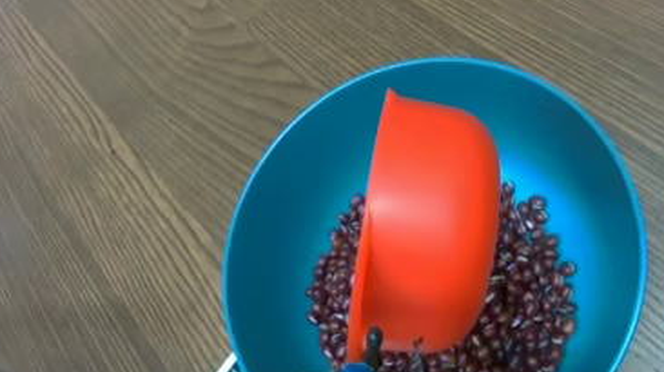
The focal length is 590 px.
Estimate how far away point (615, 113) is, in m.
0.327
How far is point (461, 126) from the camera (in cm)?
13.4
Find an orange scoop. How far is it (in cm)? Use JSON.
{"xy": [432, 198], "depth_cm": 12.0}
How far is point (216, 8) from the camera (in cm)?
46.7
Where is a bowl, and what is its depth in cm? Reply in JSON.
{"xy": [561, 158], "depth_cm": 25.5}
